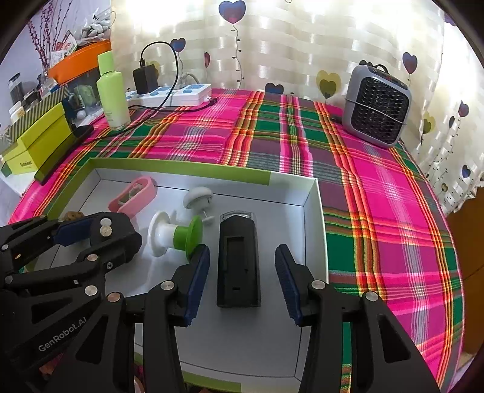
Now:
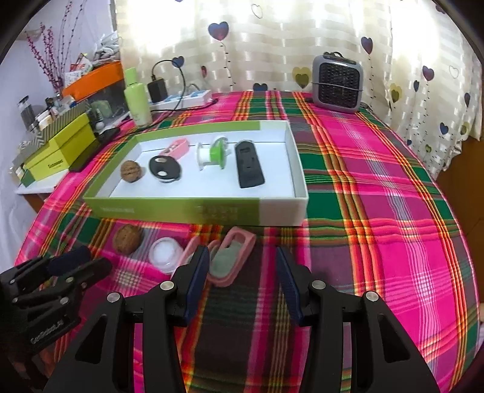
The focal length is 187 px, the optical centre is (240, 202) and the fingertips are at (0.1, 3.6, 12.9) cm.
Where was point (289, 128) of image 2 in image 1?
[315, 187]
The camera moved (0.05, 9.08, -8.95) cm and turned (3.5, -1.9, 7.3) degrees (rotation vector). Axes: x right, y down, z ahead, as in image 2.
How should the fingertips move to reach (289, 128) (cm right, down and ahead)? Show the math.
Same point in image 1: (315, 187)
Lens distortion: too large to triangulate
Depth ≈ 21.3 cm
Right of the camera ≈ 6.0 cm
Down from the camera ≈ -9.2 cm
From the fingertips = (right, down, depth) - fingertips = (6.0, -9.2, 21.3) - (0.1, 3.6, 12.9) = (5.9, -12.8, 8.4) cm
Is that point where the fingertips would close? no
